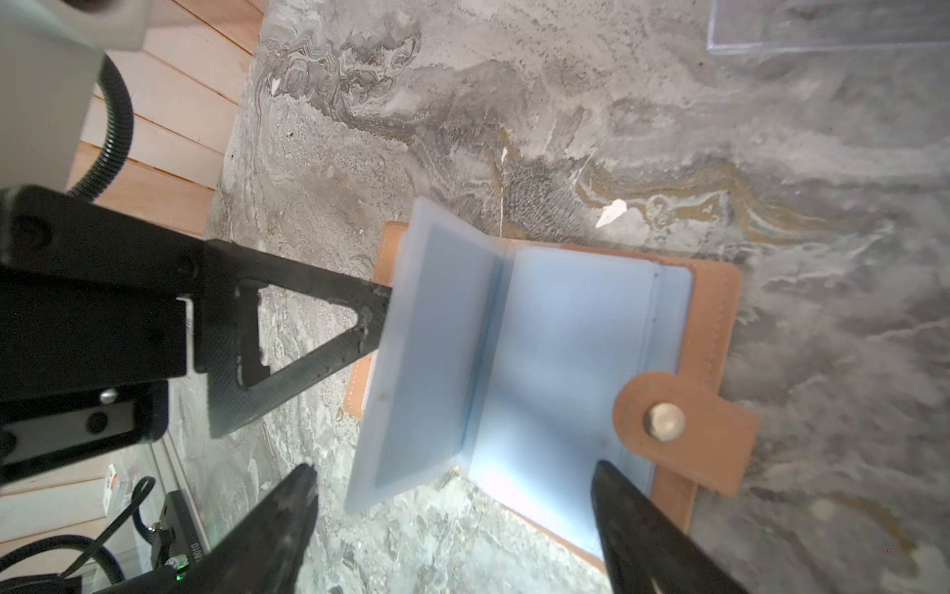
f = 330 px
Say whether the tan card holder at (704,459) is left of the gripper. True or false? false
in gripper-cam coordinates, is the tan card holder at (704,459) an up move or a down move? up
